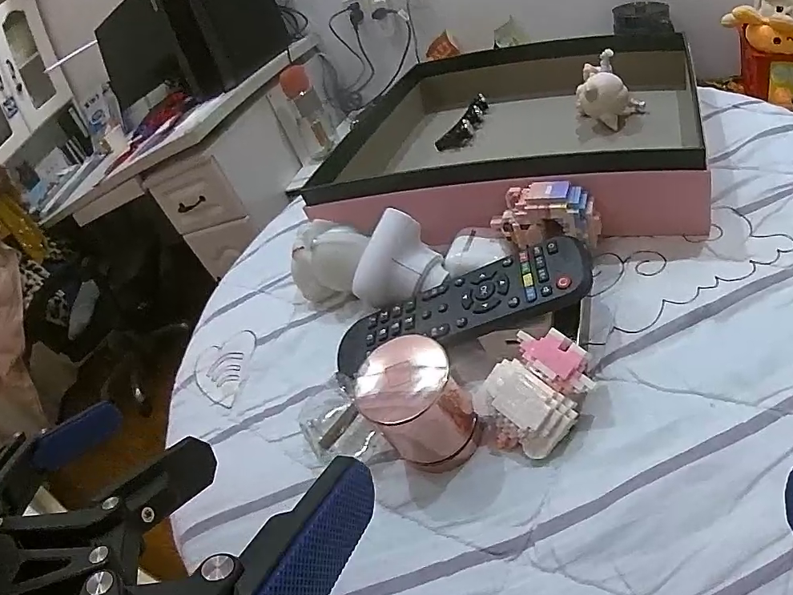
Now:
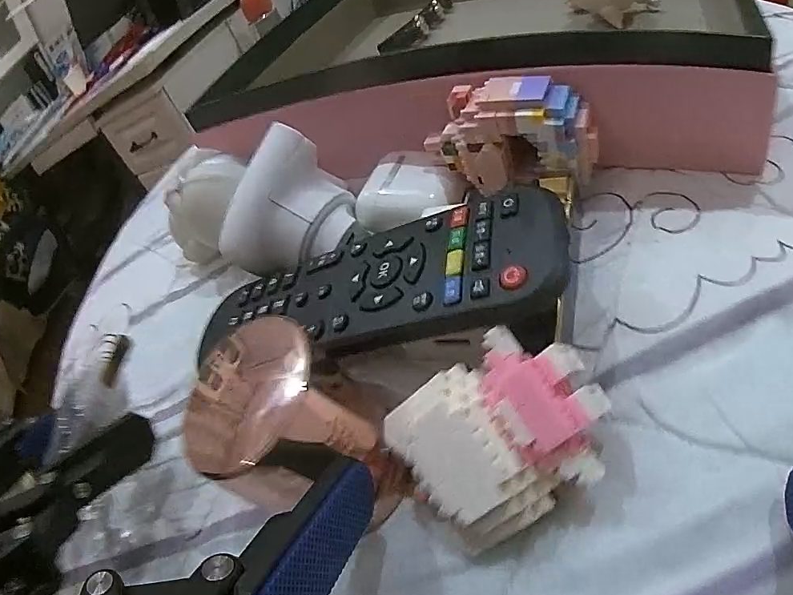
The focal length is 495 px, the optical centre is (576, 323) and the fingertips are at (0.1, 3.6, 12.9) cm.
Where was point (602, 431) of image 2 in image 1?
[606, 386]
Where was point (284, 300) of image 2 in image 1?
[412, 317]
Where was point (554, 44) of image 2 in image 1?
[570, 160]
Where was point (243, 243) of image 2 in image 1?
[373, 286]
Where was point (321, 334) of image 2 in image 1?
[448, 331]
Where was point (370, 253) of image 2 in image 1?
[469, 283]
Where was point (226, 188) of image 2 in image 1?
[351, 250]
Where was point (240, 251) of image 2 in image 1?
[370, 292]
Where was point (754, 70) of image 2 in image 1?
[698, 170]
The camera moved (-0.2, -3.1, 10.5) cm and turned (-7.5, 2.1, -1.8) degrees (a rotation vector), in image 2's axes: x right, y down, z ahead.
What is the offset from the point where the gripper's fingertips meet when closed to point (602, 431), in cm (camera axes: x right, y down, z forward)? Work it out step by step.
Match in image 1: (606, 386)
Lens distortion: small
Corrected for the turn = (606, 386) rotated by (7.5, -2.1, 1.8) degrees = (587, 321)
Shift in y = 321 - 431 = -110 px
Pixels from centre = 321 - 323 = -2 px
Depth = (focal length × move down - pixels from centre × move ahead) / shift = (495 × (-3.1) - (-2) × 10.5) / (-110) = (-1534.5 - (-21)) / (-110) = -1513.5 / (-110) = 13.8 cm
Right of the camera = (x - centre x) × depth / focal length = (602 - 576) × 13.8 / 495 = 0.7 cm
Down from the camera = (y - centre y) × depth / focal length = (431 - 323) × 13.8 / 495 = 3.0 cm
Offset = (right, down, depth) - fingertips = (0.7, 3.0, 13.8) - (0.1, 3.6, 12.9) = (0.6, -0.6, 0.9) cm
Between the fingers? maybe
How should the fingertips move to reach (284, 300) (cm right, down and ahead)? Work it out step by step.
Match in image 1: (412, 317)
Lens distortion: too large to triangulate
Estimated depth ≈ 14.6 cm
Right of the camera ≈ -9.8 cm
Down from the camera ≈ -0.8 cm
Offset = (right, down, depth) - fingertips = (-9.8, -0.8, 14.6) - (0.1, 3.6, 12.9) = (-9.9, -4.4, 1.7) cm
Between the fingers? no
